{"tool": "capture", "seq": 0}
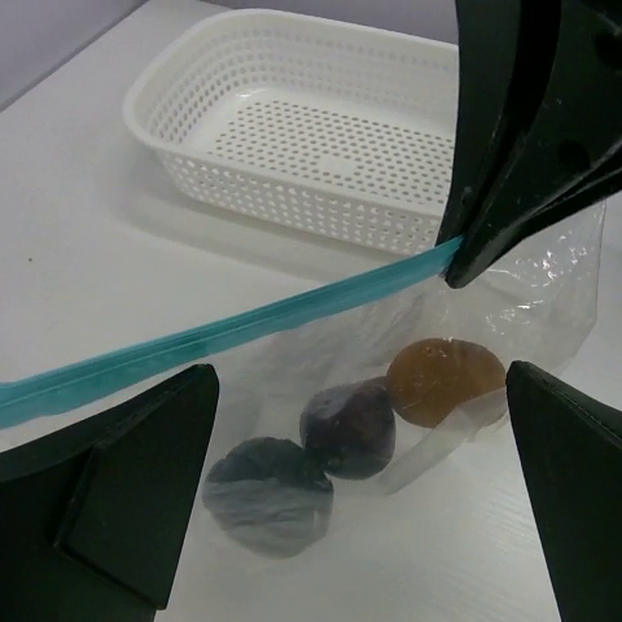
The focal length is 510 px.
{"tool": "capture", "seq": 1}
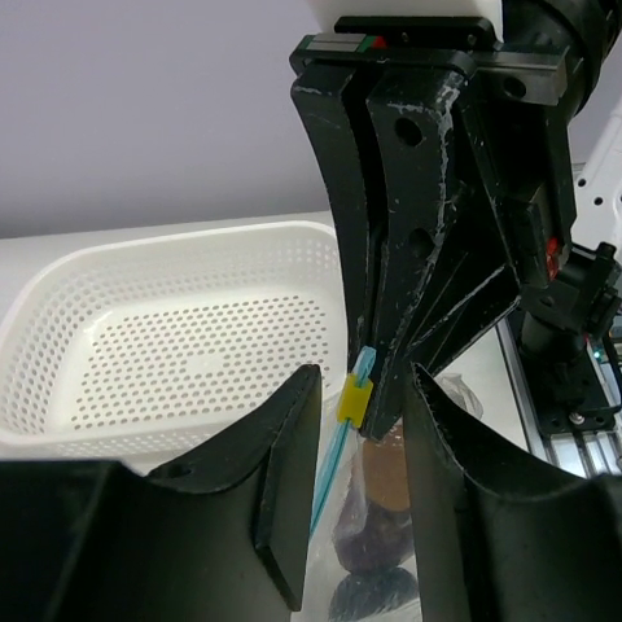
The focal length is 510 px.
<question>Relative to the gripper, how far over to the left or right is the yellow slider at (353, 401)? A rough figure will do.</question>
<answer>Left: 2 millimeters.</answer>
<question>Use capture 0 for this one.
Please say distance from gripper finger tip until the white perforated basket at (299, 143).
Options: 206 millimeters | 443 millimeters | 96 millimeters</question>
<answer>443 millimeters</answer>
